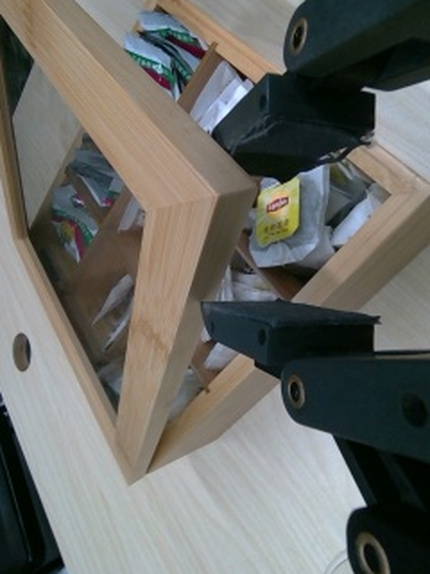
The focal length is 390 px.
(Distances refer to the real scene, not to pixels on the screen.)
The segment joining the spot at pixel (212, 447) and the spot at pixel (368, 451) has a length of 0.27 m.
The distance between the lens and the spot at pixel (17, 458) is 1.04 m.
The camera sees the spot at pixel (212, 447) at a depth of 0.31 m.
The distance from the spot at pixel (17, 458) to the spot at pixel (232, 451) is 0.97 m.
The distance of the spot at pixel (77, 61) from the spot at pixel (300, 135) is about 0.08 m.
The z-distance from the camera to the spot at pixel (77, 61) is 0.11 m.
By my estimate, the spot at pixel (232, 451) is 0.30 m from the camera.
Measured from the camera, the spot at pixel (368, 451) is 0.07 m away.
